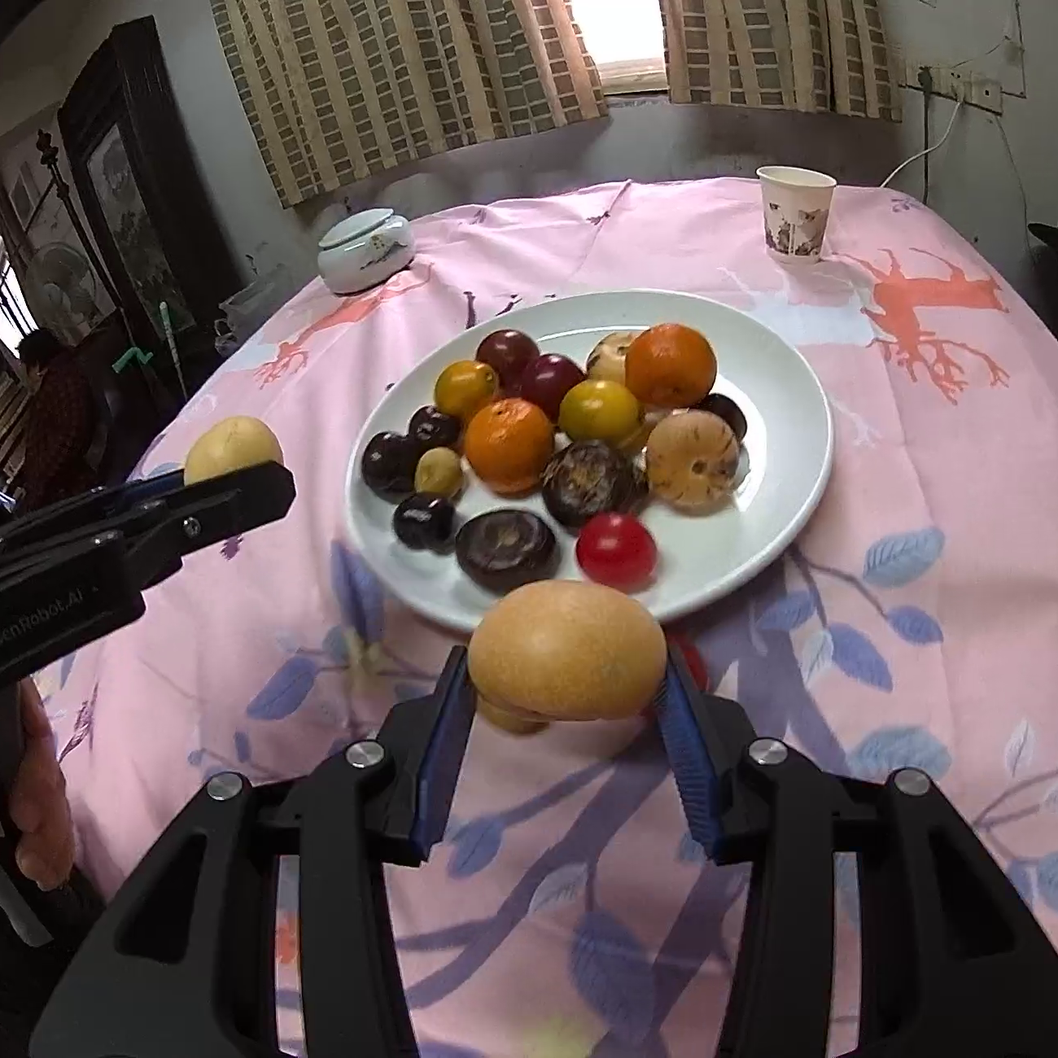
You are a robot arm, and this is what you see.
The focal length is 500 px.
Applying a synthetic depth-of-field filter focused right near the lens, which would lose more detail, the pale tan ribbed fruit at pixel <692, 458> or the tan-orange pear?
the pale tan ribbed fruit
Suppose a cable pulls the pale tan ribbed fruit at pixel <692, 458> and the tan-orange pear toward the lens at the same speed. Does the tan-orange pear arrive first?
yes
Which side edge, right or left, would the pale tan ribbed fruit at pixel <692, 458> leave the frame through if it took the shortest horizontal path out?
right
